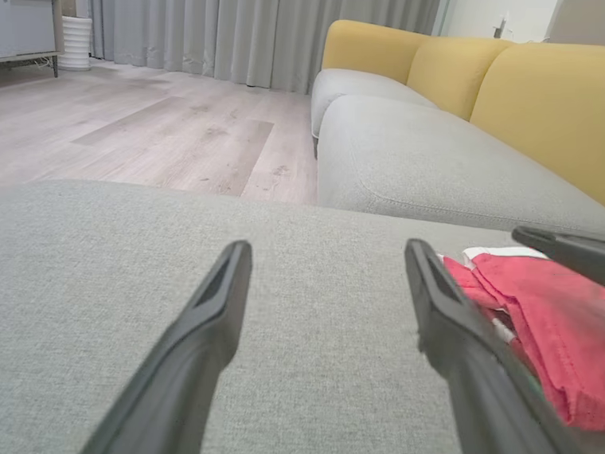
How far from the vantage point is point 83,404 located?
0.641ft

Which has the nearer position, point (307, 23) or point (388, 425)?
point (388, 425)

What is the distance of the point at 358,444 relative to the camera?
0.632 ft

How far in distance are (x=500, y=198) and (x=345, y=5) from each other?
313.1 cm

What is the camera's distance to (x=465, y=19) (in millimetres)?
2543

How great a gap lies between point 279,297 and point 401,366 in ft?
0.315

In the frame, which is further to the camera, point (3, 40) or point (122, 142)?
point (3, 40)

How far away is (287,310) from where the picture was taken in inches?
10.63

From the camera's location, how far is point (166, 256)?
12.33 inches

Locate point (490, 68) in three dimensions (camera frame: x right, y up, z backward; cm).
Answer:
(74.3, 62.5, -147.6)

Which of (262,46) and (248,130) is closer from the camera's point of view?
(248,130)

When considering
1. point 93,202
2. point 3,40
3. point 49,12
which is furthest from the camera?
point 49,12

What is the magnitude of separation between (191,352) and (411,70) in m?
2.812

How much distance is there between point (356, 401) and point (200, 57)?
371.6 cm

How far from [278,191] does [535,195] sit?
895 millimetres

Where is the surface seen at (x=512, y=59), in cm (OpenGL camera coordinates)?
(75.7, 60.6, -134.1)

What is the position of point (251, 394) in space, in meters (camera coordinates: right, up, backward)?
(-0.027, -0.090, -0.210)

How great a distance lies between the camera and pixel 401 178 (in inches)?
26.71

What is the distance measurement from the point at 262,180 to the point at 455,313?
56.85 inches

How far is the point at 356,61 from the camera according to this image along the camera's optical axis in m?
2.615

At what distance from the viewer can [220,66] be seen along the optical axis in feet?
11.325

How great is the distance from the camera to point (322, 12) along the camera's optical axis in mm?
3242

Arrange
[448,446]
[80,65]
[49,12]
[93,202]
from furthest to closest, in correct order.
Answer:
1. [80,65]
2. [49,12]
3. [93,202]
4. [448,446]
